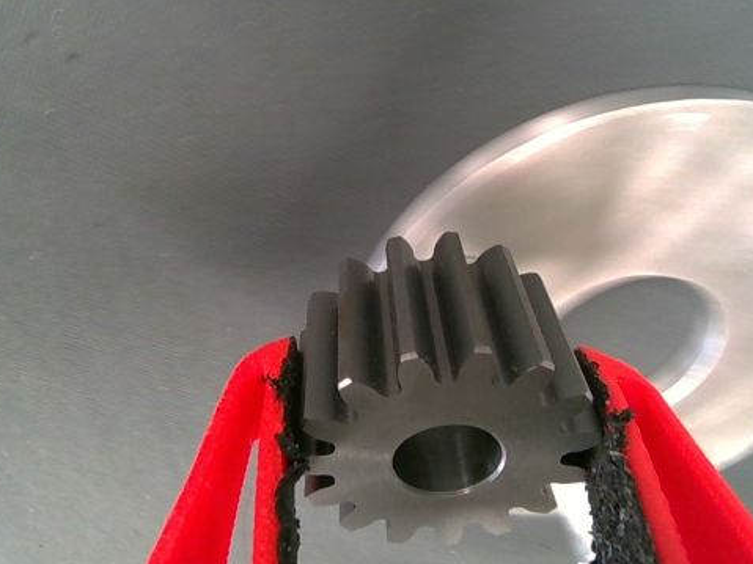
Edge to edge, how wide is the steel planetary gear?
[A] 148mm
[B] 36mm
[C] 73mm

[B] 36mm

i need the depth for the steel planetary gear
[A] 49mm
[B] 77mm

[B] 77mm

